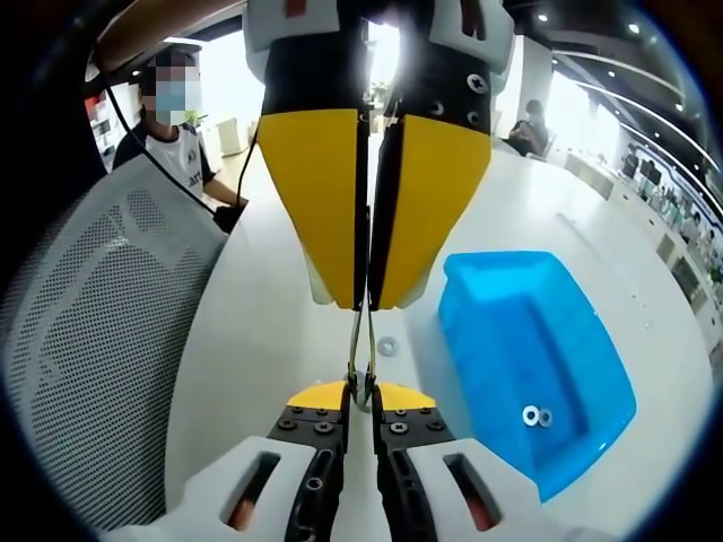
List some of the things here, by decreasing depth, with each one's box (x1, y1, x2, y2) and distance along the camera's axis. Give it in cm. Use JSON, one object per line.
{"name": "metal washer", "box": [377, 336, 399, 357], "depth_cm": 16.7}
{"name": "metal washer", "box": [522, 405, 540, 427], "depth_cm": 11.6}

